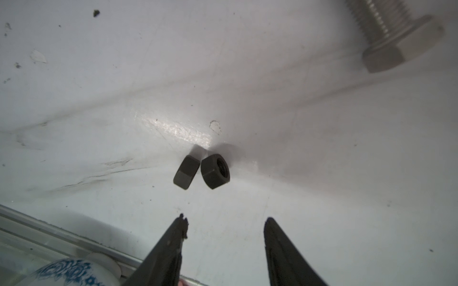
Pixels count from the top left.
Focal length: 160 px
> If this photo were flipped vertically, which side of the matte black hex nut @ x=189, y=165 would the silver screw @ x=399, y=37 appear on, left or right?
Right.
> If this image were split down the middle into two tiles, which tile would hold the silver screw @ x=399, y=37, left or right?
Right.
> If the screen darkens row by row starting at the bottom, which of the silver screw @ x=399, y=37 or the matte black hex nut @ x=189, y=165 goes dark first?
The matte black hex nut.
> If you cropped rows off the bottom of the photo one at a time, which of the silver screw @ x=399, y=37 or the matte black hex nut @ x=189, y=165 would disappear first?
The matte black hex nut.
